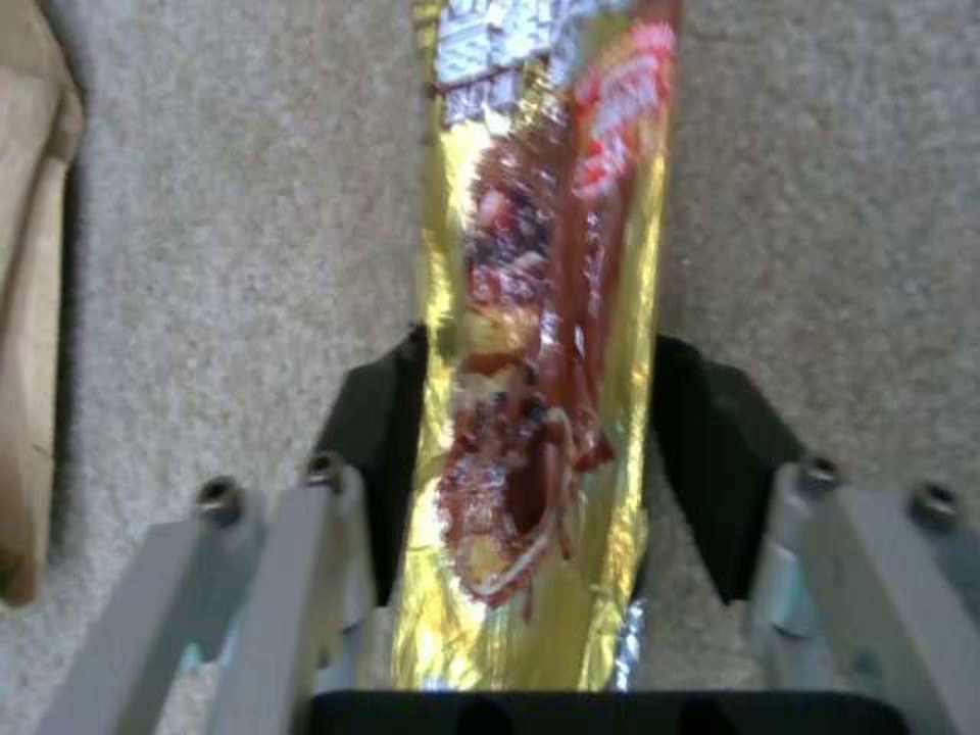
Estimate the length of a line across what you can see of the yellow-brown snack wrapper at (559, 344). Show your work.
True size: about 5.3 cm
Opposite edges: (427, 340), (652, 348)
Size in the image = sqrt((652 - 427)^2 + (348 - 340)^2) = 225 px
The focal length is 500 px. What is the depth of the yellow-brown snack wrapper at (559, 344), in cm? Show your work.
Depth = focal length * true size / size in the image = 500 * 5.3 / 225 = 11.8 cm
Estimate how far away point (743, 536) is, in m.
0.088
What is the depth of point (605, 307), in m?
0.108
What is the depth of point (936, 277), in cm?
11.8
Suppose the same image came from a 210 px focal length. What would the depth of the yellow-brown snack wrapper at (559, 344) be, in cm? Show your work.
Depth = focal length * true size / size in the image = 210 * 5.3 / 225 = 4.9 cm
